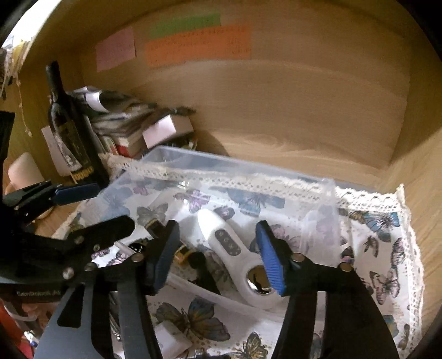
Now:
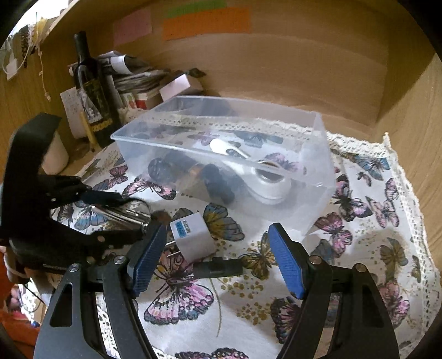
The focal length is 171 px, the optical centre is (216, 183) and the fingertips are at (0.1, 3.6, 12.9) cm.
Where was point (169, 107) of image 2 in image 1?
[152, 158]
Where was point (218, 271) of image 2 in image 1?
out of view
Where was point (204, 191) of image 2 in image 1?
[189, 281]
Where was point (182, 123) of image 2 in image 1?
[169, 176]
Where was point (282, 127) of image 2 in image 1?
[284, 184]
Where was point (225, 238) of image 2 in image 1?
[209, 338]
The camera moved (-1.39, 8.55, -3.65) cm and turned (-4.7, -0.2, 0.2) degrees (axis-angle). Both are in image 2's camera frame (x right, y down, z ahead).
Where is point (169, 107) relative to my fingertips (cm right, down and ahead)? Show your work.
Match in image 1: (152, 158)
Lens distortion: too large to triangulate
Estimated depth ≈ 27.8 cm
Right of the camera ≈ -8.6 cm
Down from the camera ≈ -13.8 cm
Offset = (right, down, depth) - fingertips = (-8.6, -13.8, 27.8) - (0.1, 3.6, 12.9) = (-8.7, -17.4, 14.9) cm
Between the fingers? no
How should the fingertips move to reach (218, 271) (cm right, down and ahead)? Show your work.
Match in image 1: out of view, so can't triangulate
Estimated depth ≈ 13.7 cm
Right of the camera ≈ 0.2 cm
Down from the camera ≈ 7.8 cm
Offset = (right, down, depth) - fingertips = (0.2, 7.8, 13.7) - (0.1, 3.6, 12.9) = (0.1, 4.2, 0.8) cm
Between the fingers? no
